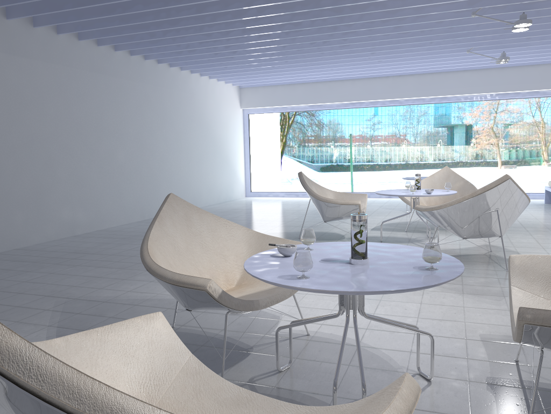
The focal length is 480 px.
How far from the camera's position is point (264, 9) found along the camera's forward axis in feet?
17.0

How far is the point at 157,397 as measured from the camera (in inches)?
50.0

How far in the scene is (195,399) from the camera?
1285 mm

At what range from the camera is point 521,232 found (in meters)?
5.45

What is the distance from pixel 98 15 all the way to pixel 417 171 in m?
8.17

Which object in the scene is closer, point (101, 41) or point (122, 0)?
point (122, 0)

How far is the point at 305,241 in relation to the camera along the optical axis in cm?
205

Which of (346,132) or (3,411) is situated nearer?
(3,411)

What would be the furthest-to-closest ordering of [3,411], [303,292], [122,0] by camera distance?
[122,0], [303,292], [3,411]

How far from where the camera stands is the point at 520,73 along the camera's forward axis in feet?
28.6

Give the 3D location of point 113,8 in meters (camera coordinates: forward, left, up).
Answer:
(5.02, 1.71, 2.09)

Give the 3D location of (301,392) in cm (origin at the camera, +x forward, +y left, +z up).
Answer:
(192, -10, -74)

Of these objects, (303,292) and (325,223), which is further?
(325,223)

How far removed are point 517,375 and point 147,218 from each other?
6.29 meters

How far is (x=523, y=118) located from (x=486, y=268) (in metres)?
7.87

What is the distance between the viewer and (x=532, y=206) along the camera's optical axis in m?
7.86

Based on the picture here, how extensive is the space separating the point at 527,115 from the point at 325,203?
7563 millimetres

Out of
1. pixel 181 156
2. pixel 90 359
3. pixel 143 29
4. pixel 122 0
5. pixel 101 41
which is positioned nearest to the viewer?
pixel 90 359

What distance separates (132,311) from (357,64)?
6602mm

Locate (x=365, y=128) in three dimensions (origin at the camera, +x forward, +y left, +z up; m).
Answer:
(11.55, -2.18, 1.91)

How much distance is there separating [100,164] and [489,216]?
491cm

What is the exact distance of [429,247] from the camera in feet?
5.47

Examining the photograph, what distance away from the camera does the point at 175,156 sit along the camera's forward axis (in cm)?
821
